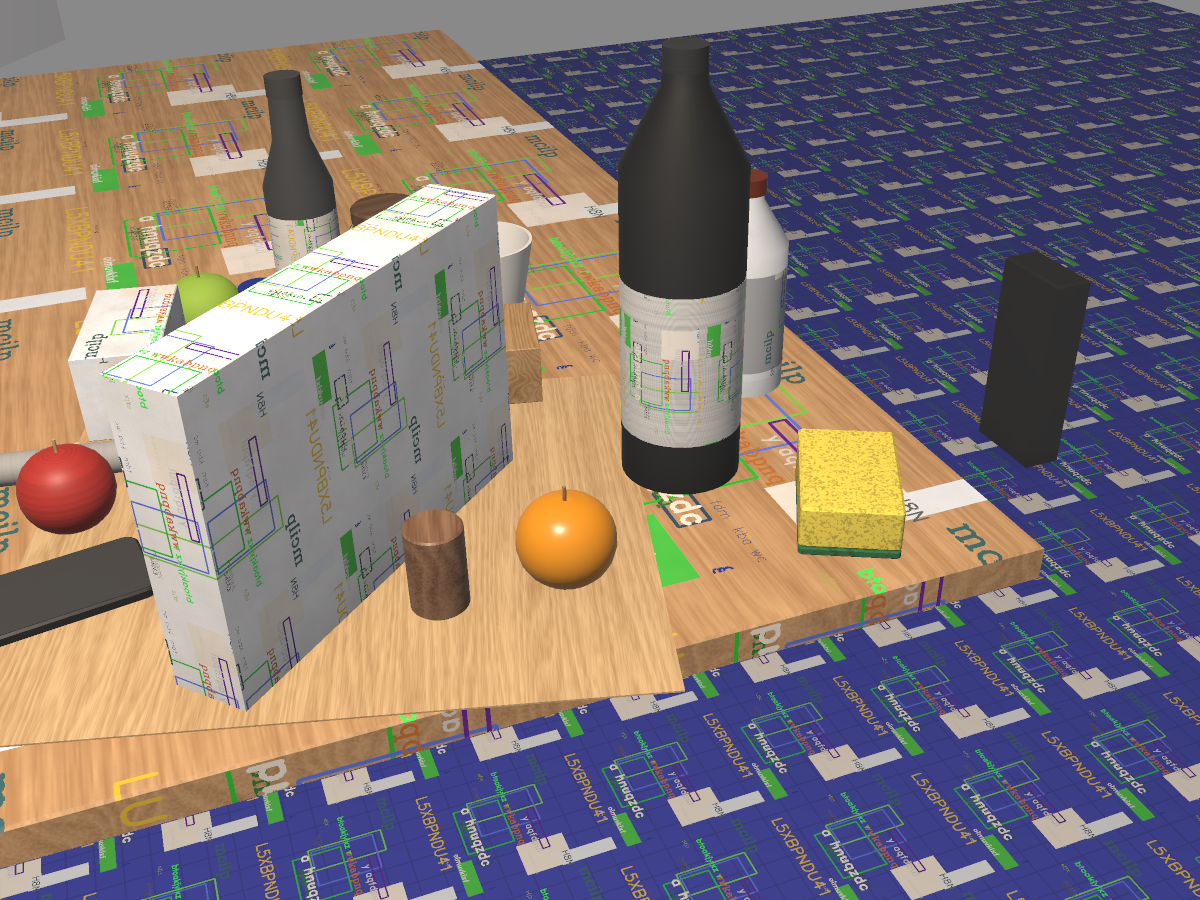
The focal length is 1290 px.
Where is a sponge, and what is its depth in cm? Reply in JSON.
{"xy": [849, 494], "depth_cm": 86.8}
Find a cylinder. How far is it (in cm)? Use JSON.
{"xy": [436, 564], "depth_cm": 79.8}
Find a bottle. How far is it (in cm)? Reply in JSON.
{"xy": [682, 282], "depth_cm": 85.1}
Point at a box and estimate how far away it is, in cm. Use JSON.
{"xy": [313, 435], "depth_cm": 75.1}
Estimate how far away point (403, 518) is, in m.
0.86
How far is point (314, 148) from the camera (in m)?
1.10
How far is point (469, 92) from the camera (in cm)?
182.3
